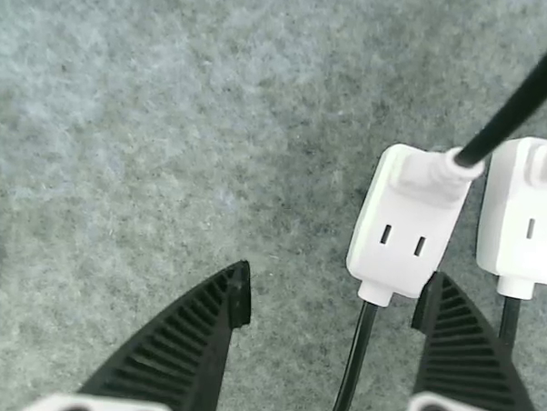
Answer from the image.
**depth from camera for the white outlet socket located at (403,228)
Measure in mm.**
139

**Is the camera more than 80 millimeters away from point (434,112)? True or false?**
true

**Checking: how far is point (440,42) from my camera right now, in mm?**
157

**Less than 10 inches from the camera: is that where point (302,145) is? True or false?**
true

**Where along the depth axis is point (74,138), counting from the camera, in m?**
0.163

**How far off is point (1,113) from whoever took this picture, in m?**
0.163

